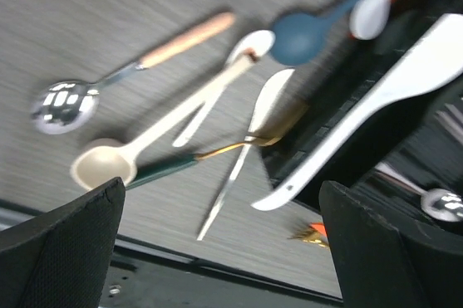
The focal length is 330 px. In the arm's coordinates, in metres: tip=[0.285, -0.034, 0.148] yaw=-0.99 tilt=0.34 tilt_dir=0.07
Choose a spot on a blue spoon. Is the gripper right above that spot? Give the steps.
Blue spoon: at (301, 32)
Spot straight below the gripper: (198, 74)
Error right in the image ~ 0.076 m
Error up in the image ~ 0.034 m
Image right, in the arm's axes = (cos(yaw), sin(yaw)) = (cos(-0.99), sin(-0.99)) = (0.549, -0.836)
Image up, in the arm's axes = (-sin(yaw), cos(yaw)) = (0.836, 0.549)
Move = error right * image right + error up * image up = 0.076 * (0.549, -0.836) + 0.034 * (0.836, 0.549) = (0.070, -0.045) m
Goal = tip + move = (0.285, -0.034) + (0.070, -0.045) = (0.355, -0.079) m
Distance to move = sqrt(0.070**2 + (-0.045)**2) = 0.083 m
Lined up (within 0.02 m)? 0.083 >= 0.02, so no
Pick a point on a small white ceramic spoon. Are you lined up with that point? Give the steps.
Small white ceramic spoon: at (449, 47)
Spot straight below the gripper: (198, 74)
Error right in the image ~ 0.184 m
Error up in the image ~ 0.027 m
Image right, in the arm's axes = (cos(yaw), sin(yaw)) = (cos(-0.99), sin(-0.99)) = (0.549, -0.836)
Image up, in the arm's axes = (-sin(yaw), cos(yaw)) = (0.836, 0.549)
Move = error right * image right + error up * image up = 0.184 * (0.549, -0.836) + 0.027 * (0.836, 0.549) = (0.124, -0.139) m
Goal = tip + move = (0.285, -0.034) + (0.124, -0.139) = (0.409, -0.173) m
Distance to move = sqrt(0.124**2 + (-0.139)**2) = 0.186 m
Lined up (within 0.02 m)? 0.186 >= 0.02, so no
